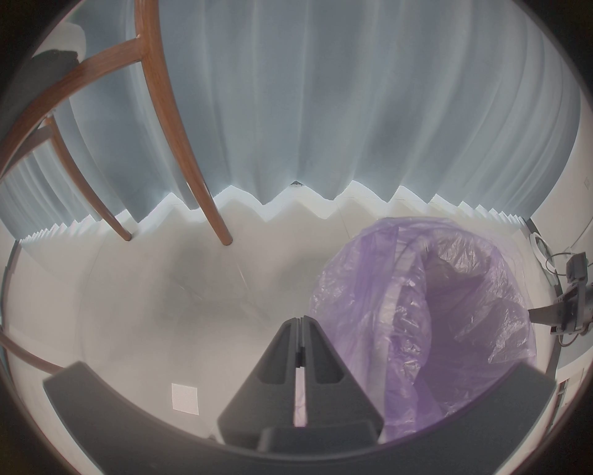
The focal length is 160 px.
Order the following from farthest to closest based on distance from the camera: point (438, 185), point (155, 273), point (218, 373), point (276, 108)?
point (438, 185)
point (155, 273)
point (276, 108)
point (218, 373)

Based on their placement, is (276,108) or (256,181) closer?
(276,108)

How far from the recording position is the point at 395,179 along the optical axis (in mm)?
397

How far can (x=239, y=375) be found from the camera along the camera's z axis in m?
0.213

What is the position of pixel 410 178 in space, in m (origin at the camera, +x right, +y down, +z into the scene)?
(0.411, -0.215, 0.483)

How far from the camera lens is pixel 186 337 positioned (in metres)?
0.237

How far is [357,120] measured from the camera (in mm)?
255

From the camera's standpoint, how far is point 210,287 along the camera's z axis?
30.3 centimetres

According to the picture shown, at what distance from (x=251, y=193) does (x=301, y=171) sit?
0.494ft

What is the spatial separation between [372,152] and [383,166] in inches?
1.90

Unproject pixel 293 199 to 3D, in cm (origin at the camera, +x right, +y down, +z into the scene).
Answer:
(-0.8, -11.5, 47.3)

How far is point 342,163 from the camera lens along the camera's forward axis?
0.334 meters

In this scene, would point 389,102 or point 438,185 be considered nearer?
point 389,102

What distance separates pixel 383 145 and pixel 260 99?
331mm

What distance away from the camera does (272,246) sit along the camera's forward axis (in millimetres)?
373

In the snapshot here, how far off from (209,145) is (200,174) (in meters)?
0.187

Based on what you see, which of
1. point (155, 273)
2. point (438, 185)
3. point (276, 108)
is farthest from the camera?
point (438, 185)

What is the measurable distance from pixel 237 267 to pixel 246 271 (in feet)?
0.074

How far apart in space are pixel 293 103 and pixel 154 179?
411 mm

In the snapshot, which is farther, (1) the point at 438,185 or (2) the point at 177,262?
(1) the point at 438,185

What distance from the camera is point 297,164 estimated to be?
0.418m

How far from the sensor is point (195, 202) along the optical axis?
39.6cm

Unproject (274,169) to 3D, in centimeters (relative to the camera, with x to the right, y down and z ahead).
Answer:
(-5.3, -16.5, 36.5)
